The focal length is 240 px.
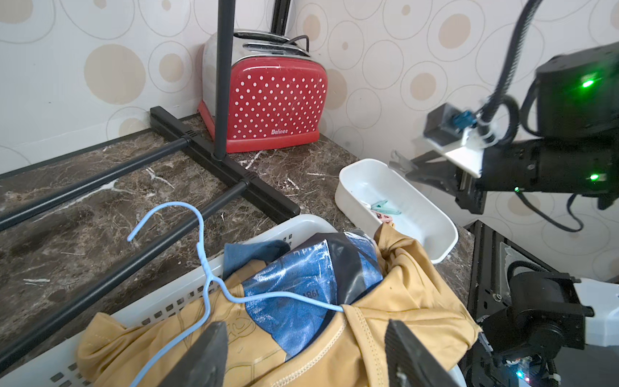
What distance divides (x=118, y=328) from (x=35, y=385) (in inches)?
2.31

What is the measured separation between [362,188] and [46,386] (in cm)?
54.9

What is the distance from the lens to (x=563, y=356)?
0.441 m

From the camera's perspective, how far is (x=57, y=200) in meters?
0.339

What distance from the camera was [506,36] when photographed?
1.587 ft

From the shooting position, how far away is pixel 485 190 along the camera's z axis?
306 millimetres

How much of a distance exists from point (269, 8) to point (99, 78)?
453mm

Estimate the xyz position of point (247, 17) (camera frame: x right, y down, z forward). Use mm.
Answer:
(-159, -425, 631)

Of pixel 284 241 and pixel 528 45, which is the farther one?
pixel 528 45

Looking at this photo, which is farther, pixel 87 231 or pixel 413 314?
pixel 87 231

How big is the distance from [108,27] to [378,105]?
594mm

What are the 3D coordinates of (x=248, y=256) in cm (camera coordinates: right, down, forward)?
(-7.0, 6.7, 27.5)

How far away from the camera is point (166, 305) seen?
0.234 m

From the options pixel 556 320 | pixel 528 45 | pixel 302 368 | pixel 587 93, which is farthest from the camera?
pixel 528 45

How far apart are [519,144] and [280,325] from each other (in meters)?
0.306

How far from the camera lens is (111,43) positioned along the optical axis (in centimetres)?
43.0

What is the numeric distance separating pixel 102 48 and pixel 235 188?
32.3 centimetres

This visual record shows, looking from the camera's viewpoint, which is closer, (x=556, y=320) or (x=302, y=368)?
(x=302, y=368)

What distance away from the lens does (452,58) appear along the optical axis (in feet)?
1.785

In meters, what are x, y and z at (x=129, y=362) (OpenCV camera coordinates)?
(-0.131, 0.115, 0.174)

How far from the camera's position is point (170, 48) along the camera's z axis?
1.698 ft

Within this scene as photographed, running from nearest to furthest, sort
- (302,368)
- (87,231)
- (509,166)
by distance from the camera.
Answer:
(302,368) → (509,166) → (87,231)

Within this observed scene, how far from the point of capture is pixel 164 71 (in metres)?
0.530
